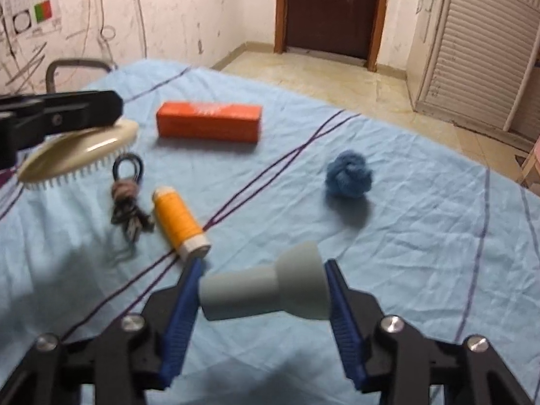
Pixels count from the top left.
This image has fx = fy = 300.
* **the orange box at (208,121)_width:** 3.3 cm
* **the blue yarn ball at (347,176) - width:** 3.2 cm
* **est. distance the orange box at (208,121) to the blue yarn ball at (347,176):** 12.2 cm
